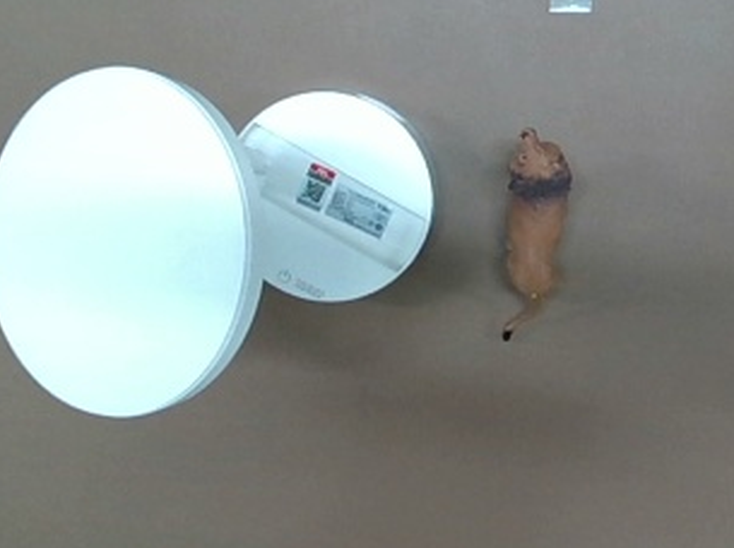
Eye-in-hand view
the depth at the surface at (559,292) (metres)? 0.546m
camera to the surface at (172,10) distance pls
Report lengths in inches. 21.4in
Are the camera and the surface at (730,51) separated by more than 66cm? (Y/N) N
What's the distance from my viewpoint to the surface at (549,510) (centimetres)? 57.5cm
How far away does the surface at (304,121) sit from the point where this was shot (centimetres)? 51.3cm
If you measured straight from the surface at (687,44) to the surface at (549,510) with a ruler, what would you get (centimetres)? 29.3cm
